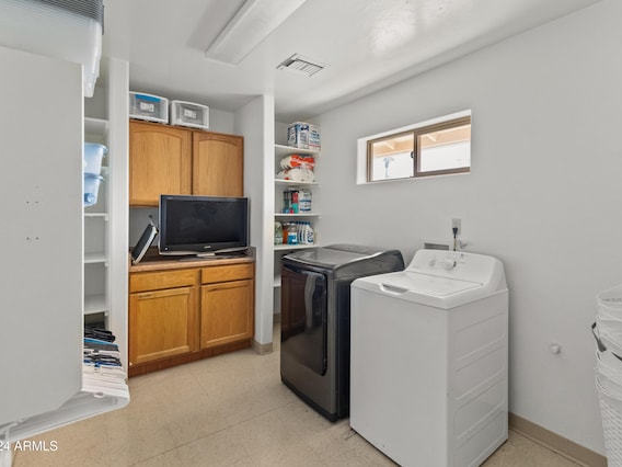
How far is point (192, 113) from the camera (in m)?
3.021
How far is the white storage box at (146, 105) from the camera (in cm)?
279.5
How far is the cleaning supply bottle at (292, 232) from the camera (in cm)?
367.6
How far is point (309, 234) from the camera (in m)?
3.684
